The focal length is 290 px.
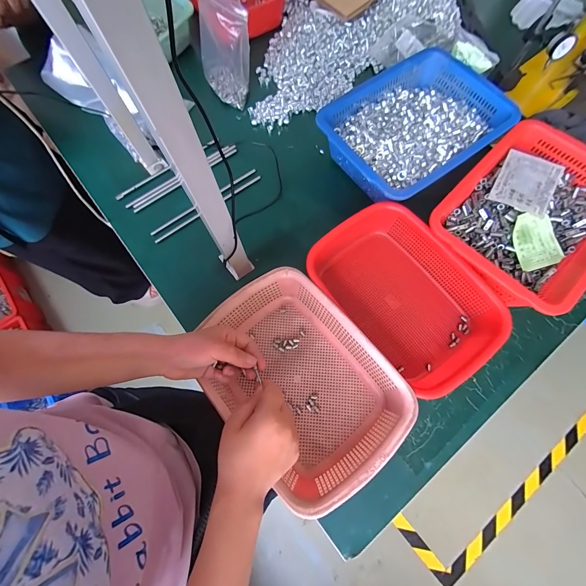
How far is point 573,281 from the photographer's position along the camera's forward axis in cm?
43.3

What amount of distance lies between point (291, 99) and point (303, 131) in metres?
0.084

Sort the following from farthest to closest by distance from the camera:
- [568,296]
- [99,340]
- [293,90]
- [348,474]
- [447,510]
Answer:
1. [447,510]
2. [293,90]
3. [568,296]
4. [348,474]
5. [99,340]

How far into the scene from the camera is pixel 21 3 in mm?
540

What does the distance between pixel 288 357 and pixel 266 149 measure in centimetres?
42.5

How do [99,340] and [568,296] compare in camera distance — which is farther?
[568,296]

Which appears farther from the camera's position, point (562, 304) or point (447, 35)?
point (447, 35)

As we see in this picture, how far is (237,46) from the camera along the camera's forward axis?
584 mm

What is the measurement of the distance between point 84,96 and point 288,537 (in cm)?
142.9

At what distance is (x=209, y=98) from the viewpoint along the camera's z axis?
0.673 meters

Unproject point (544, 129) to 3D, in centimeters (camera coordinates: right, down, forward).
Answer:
(45.0, -29.2, 52.6)

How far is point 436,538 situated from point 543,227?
1.161 meters

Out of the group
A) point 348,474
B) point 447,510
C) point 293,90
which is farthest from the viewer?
point 447,510

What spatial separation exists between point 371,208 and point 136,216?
0.454 metres

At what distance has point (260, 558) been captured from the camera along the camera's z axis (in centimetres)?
105.4

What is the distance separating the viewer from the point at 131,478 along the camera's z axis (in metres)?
0.270

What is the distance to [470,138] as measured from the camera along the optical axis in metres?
0.540

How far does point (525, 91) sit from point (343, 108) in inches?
27.28

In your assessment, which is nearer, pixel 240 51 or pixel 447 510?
pixel 240 51

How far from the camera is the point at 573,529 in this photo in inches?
51.38

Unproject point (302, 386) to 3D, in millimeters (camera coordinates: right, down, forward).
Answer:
(16, 151, 474)

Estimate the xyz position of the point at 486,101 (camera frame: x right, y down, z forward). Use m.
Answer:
(0.369, -0.364, 0.560)

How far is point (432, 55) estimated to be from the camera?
581 millimetres
